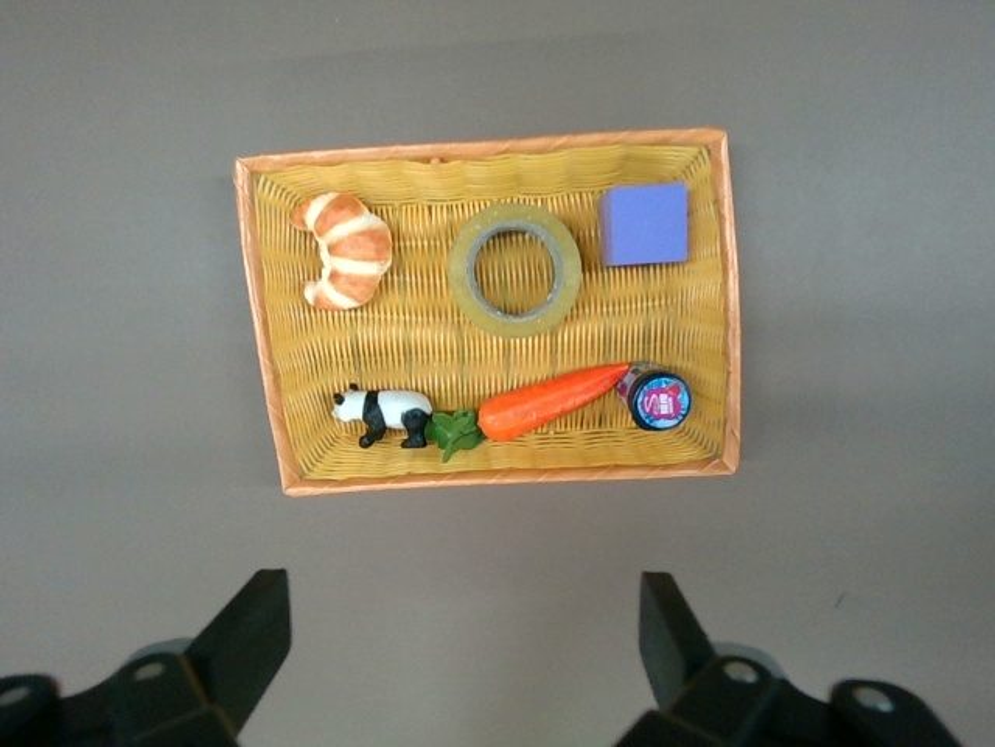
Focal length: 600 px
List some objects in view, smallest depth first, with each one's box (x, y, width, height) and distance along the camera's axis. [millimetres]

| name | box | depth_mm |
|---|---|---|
| blue block | [599, 182, 90, 84] | 477 |
| small round jar | [616, 361, 76, 70] | 477 |
| tape roll | [448, 204, 133, 134] | 490 |
| toy croissant | [291, 191, 101, 119] | 495 |
| toy panda | [333, 384, 99, 64] | 534 |
| orange toy carrot | [477, 363, 153, 77] | 534 |
| yellow wicker basket | [235, 129, 505, 366] | 535 |

